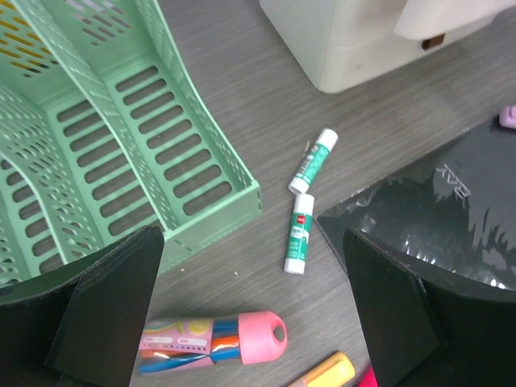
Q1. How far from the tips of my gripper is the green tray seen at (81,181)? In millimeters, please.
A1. about 287 mm

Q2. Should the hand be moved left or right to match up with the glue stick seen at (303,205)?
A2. right

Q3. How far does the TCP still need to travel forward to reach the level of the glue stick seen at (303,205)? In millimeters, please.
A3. about 118 mm

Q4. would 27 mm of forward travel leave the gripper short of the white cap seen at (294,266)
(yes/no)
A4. yes

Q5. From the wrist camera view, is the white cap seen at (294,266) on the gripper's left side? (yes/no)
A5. no

